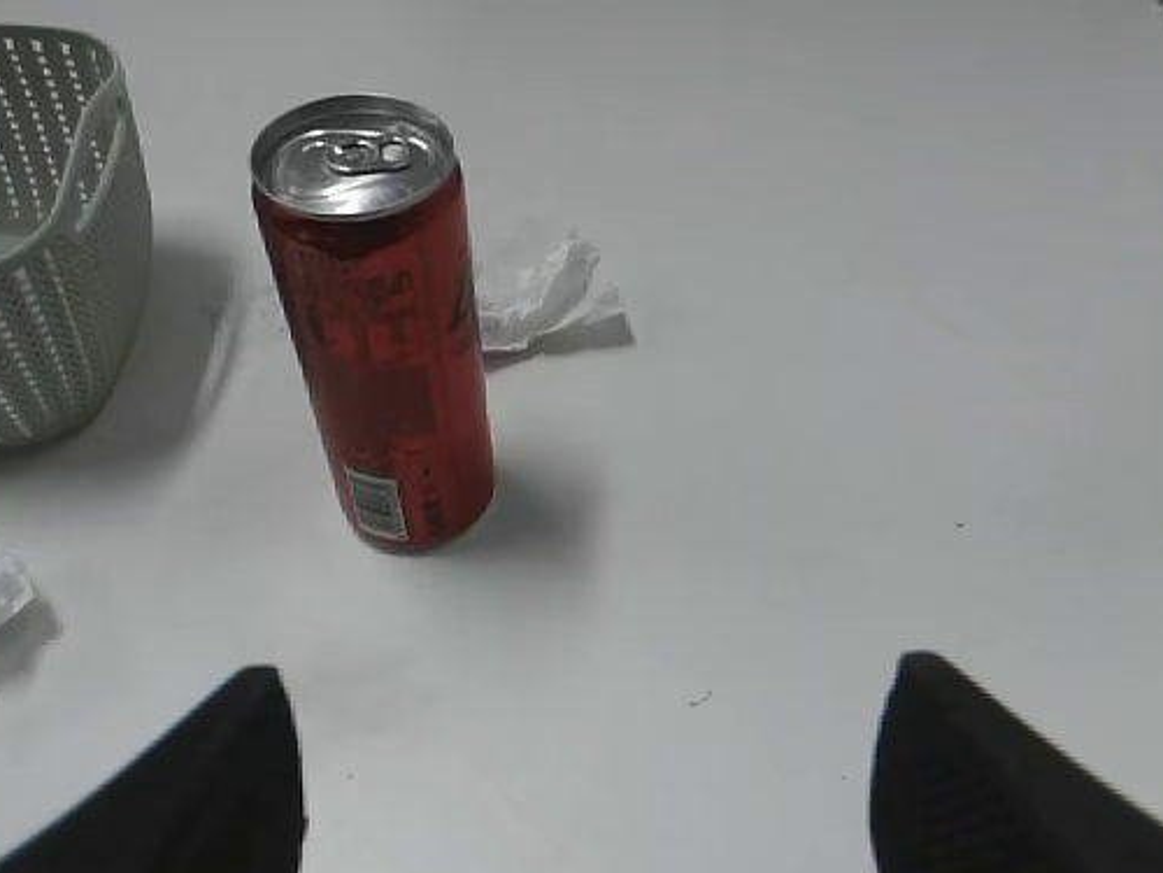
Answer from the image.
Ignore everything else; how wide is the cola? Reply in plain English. The cola: about 54 mm.
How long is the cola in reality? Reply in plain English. It's about 148 mm long.
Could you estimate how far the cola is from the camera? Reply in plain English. Close to 314 mm.
